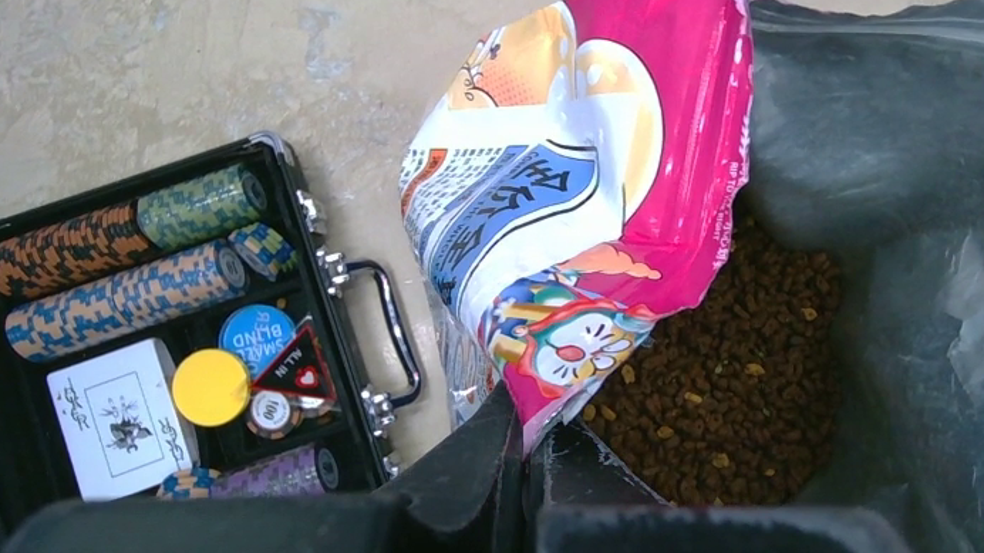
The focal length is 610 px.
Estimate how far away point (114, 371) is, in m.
0.389
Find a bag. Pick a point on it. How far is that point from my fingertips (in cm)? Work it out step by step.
Where the fingertips would meet: pixel (537, 377), depth ≈ 14.8 cm
Bag: pixel (575, 172), depth ≈ 13.1 cm
Ahead = object depth − fingertip depth = 13.1 − 14.8 = -1.7 cm
Right of the fingertips ≈ 0.9 cm
Down from the fingertips ≈ -4.7 cm
Distance = √(ahead² + right² + down²) = √((-1.7)² + 0.9² + (-4.7)²) = 5.1 cm
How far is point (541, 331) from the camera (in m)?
0.114
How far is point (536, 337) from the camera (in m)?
0.113
